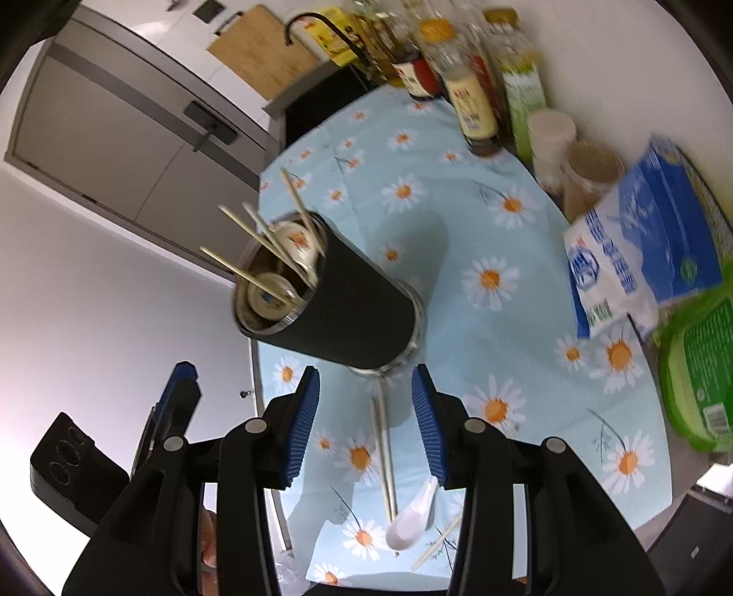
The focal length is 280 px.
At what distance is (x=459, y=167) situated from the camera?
1.114ft

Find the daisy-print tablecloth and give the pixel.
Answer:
[504,256]

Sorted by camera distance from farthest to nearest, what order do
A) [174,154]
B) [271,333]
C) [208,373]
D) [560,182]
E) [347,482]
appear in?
[208,373] > [174,154] > [347,482] > [560,182] > [271,333]

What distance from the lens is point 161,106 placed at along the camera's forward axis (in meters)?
0.699

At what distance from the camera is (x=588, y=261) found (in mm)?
192

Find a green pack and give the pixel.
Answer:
(701, 367)

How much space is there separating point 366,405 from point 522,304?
20.0cm

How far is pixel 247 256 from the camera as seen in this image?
0.234 metres

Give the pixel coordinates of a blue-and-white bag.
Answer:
(641, 256)

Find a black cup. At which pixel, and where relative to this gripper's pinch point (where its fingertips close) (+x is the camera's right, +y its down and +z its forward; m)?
[352, 303], offset (-0.009, -0.037, 0.075)

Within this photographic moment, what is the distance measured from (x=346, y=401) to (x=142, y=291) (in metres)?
1.467

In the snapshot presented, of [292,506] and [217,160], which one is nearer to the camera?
[292,506]

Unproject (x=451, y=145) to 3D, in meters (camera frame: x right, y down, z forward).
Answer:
(0.132, -0.238, 0.360)

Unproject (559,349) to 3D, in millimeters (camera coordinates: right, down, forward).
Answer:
(183, 42, 214)

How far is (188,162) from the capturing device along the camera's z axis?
98.5cm

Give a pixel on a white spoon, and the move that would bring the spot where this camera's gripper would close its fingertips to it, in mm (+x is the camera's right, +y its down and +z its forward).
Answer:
(412, 517), offset (49, 179, 93)

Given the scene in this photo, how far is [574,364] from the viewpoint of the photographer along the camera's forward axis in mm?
201

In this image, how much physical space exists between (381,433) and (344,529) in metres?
0.138

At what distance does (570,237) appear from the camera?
20.8 cm

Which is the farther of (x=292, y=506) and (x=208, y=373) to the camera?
(x=208, y=373)

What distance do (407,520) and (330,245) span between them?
271 mm

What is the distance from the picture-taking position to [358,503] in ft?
0.862
